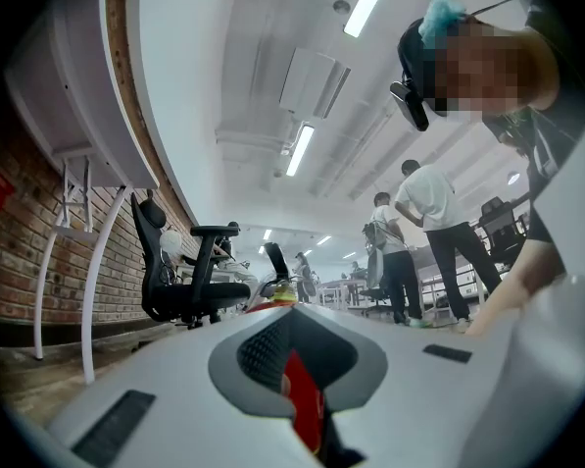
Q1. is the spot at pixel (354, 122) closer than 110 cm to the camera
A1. No

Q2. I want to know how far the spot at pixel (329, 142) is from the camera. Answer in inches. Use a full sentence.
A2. Measured from the camera, the spot at pixel (329, 142) is 106.3 in away.

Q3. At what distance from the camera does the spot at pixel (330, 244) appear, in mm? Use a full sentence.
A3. Looking through the camera, the spot at pixel (330, 244) is about 5430 mm away.

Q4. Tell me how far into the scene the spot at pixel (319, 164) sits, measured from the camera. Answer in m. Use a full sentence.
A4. The spot at pixel (319, 164) appears at a camera distance of 3.202 m.

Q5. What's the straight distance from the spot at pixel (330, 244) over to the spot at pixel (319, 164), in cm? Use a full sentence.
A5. The estimated distance from the spot at pixel (319, 164) to the spot at pixel (330, 244) is 310.8 cm.

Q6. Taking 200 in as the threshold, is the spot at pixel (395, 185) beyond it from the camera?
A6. No

